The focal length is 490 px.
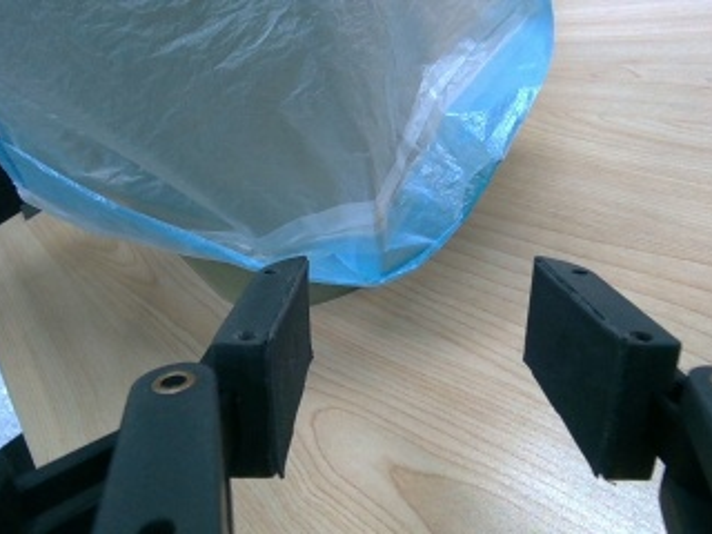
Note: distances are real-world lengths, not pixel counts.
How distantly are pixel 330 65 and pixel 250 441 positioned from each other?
0.363 ft

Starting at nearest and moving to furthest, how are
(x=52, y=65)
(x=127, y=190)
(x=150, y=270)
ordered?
(x=52, y=65), (x=127, y=190), (x=150, y=270)

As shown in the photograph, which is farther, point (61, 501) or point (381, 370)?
point (381, 370)

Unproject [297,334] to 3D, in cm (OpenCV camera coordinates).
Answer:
(-1.1, 1.3, 9.3)

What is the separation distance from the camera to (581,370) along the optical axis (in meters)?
0.079

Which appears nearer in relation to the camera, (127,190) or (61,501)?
(61,501)

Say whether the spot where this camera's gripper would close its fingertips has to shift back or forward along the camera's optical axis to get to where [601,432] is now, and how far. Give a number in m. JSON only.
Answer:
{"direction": "back", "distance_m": 0.039}

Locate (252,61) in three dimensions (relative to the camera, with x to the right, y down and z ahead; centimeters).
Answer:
(-3.1, -6.1, 14.5)

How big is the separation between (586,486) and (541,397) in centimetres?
3.3

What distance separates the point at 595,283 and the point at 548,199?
16.9cm

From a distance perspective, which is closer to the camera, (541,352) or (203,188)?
(541,352)

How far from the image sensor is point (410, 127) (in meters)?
0.173

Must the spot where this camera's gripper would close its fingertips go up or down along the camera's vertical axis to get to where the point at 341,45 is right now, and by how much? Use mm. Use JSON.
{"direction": "up", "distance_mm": 71}

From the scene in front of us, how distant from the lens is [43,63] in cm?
15.2

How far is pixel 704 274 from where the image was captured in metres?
0.180

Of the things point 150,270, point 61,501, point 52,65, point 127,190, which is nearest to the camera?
point 61,501

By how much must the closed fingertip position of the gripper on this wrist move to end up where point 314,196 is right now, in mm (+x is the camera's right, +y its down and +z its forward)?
(-28, -30, 55)

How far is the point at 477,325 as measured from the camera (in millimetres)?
201

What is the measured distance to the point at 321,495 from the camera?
0.171 m

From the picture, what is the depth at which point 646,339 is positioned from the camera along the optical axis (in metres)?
0.069

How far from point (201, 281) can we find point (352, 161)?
17.5 cm

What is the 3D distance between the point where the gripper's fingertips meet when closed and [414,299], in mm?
114

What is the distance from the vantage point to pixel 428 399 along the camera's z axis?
0.184 metres

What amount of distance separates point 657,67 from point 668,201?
0.137 metres

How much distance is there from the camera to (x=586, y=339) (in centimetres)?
7.8

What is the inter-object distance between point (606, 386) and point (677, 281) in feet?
0.462

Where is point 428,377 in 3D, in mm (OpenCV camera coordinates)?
(29, 44, 191)
